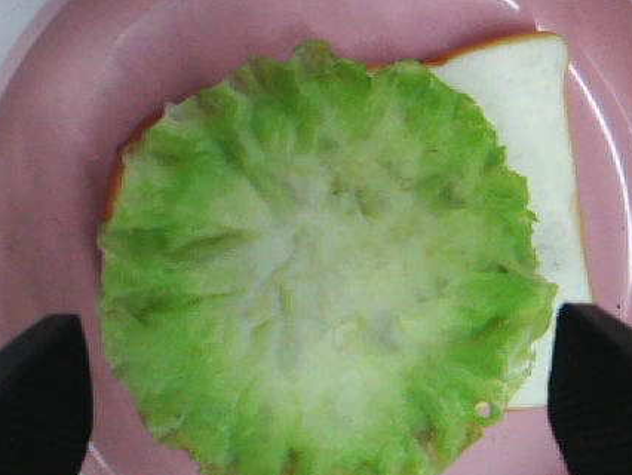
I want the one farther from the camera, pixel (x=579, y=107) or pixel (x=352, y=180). Pixel (x=579, y=107).
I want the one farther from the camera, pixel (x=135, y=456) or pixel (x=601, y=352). Pixel (x=135, y=456).
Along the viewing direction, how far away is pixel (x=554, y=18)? 0.203 m.
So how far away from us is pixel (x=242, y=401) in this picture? 0.187 m.
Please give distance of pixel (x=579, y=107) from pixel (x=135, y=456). 0.159 m.
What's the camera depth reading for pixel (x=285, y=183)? 0.182 m.
